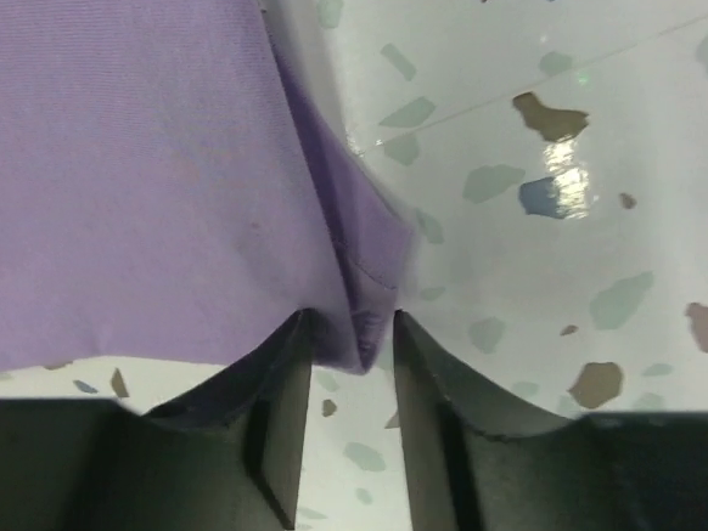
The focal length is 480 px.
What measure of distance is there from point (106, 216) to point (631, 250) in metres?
0.173

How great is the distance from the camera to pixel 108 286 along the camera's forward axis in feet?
0.616

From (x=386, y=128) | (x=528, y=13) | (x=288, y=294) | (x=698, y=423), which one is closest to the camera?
(x=698, y=423)

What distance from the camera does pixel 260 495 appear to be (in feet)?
0.220

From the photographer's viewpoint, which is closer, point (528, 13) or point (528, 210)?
point (528, 13)

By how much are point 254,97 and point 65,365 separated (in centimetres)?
16.1

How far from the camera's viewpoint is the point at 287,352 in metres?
0.107

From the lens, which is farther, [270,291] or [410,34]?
[270,291]

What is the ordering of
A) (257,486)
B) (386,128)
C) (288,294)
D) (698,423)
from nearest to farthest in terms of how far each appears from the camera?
(698,423) → (257,486) → (386,128) → (288,294)

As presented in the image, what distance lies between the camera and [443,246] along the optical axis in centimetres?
14.6

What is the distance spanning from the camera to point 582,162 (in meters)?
0.126

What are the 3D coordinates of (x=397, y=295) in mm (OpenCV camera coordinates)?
(14, 10, 157)

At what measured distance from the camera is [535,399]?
16.9 centimetres

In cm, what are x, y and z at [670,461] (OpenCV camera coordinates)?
(2.2, 1.3, 3.2)

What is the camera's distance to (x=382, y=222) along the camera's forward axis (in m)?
0.145

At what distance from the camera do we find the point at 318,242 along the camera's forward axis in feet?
0.495

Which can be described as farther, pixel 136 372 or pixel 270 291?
pixel 136 372

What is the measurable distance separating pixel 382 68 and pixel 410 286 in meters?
0.067

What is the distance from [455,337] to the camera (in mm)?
162

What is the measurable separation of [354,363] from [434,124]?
8.6cm

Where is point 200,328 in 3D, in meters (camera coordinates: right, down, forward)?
(-0.059, 0.024, 0.185)

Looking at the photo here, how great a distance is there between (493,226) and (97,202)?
0.135 m
